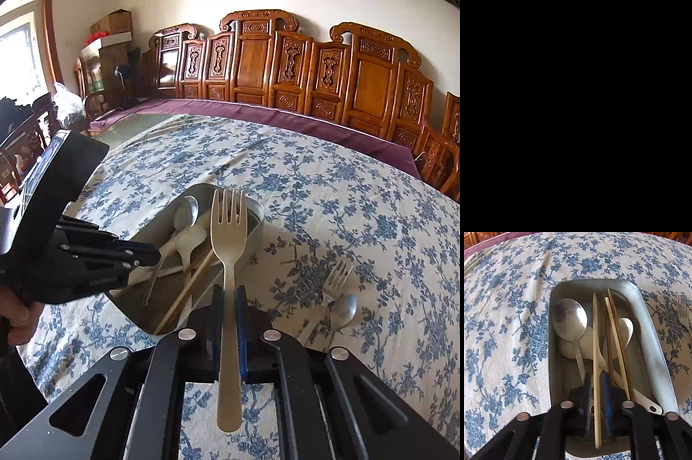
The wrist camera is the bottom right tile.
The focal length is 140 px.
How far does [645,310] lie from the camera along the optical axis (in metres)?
0.164

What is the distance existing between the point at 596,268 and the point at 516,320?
199mm

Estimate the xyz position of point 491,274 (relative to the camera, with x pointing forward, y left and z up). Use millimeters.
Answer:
(296, 241, 184)

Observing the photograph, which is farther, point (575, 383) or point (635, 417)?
point (575, 383)

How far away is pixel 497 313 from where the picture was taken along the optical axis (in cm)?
23.3

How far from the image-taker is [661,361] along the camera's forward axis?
0.137 m

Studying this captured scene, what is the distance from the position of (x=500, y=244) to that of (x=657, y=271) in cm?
55.2

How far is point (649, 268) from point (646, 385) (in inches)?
11.29

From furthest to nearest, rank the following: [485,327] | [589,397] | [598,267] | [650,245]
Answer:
[650,245], [598,267], [485,327], [589,397]

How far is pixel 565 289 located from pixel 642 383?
16.7 cm

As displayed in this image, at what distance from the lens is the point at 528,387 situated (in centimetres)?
17.8

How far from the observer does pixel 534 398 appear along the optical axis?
172mm

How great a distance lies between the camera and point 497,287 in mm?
267

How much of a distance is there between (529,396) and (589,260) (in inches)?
12.05

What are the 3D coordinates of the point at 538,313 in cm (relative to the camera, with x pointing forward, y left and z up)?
(22.9, 6.7, 5.3)

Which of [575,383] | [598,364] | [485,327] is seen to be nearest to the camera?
[598,364]

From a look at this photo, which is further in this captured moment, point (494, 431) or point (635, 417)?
point (494, 431)

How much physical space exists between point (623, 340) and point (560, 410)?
5.23 inches

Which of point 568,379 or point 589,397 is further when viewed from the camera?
point 568,379

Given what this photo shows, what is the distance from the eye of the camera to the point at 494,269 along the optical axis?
0.305 m

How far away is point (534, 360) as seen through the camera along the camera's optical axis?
19.5cm

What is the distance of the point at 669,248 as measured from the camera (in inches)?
14.20

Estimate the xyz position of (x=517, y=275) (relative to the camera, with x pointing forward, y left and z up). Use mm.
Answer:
(281, 145, 160)
